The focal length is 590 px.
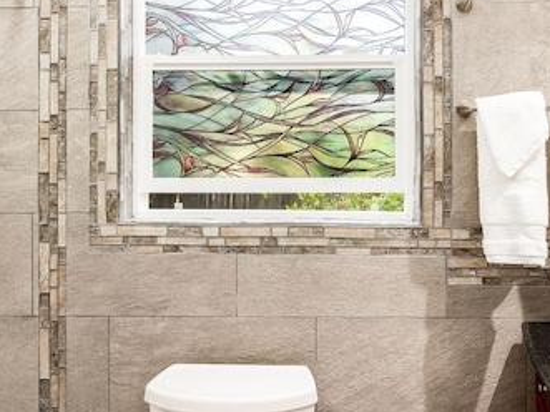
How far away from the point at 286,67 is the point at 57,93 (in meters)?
0.68

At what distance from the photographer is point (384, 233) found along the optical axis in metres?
1.71

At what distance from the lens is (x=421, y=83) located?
66.2 inches

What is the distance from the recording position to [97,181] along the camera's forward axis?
1763mm

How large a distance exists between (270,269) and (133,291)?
0.40 metres

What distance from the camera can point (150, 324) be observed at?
177 centimetres

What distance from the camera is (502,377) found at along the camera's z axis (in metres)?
1.69

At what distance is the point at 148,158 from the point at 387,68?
0.80 metres

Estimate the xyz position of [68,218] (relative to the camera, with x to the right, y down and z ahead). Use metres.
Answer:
(-0.60, 0.03, 1.78)

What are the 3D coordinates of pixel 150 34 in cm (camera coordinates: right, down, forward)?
(-39, -55, 185)

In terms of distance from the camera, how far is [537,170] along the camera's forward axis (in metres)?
1.51

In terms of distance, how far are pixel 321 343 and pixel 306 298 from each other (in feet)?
0.44

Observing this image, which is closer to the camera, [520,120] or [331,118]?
[520,120]

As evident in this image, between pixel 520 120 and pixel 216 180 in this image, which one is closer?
pixel 520 120

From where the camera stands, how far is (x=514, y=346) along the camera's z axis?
169 cm

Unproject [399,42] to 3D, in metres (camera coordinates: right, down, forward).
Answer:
(0.39, -0.51, 1.78)

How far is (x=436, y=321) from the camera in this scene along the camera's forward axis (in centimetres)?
170

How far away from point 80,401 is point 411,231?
3.55ft

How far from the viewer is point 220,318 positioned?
69.2 inches

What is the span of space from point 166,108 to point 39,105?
14.5 inches
